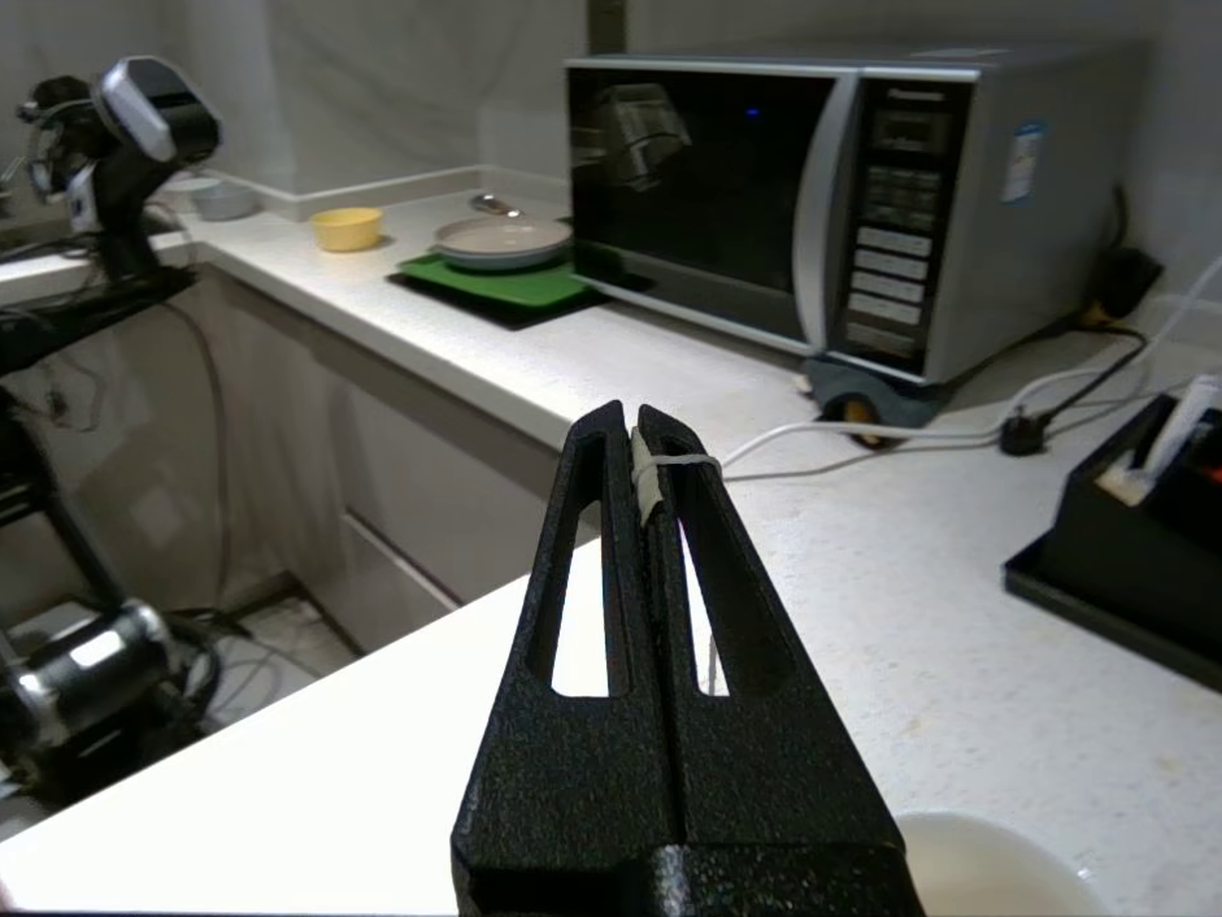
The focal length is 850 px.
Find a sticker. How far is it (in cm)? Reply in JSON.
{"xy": [1020, 163], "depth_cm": 69.3}
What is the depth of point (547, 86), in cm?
146.6
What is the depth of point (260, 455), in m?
1.686
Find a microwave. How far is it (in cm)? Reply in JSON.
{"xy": [843, 214], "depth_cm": 73.0}
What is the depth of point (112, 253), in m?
1.241
